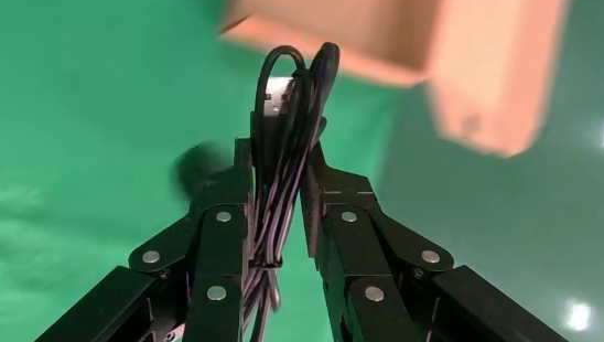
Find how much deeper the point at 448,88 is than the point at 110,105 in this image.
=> 0.149 m
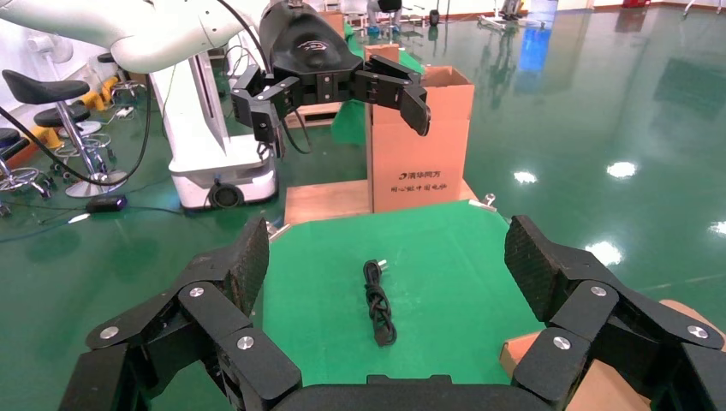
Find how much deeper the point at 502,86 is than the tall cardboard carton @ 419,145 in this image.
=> 2.045 m
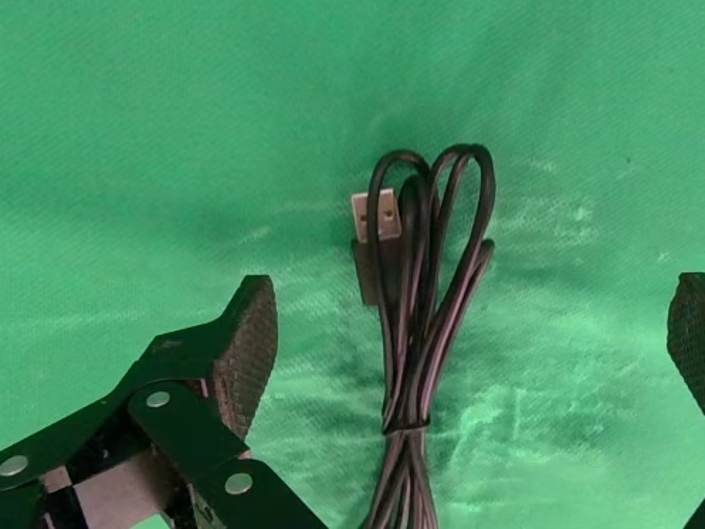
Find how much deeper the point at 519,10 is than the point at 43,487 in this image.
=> 0.069 m
